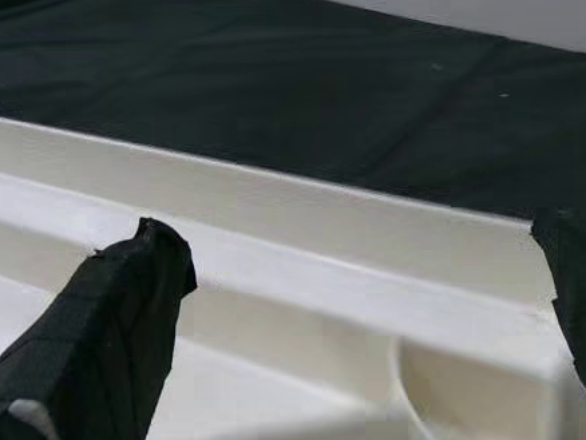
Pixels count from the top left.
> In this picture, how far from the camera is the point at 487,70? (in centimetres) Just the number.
39.9
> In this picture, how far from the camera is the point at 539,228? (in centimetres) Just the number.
10.2
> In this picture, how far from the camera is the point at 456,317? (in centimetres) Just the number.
17.8
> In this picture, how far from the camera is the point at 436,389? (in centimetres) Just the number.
16.3
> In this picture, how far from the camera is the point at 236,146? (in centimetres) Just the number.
33.1
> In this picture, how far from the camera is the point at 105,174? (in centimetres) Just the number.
25.3
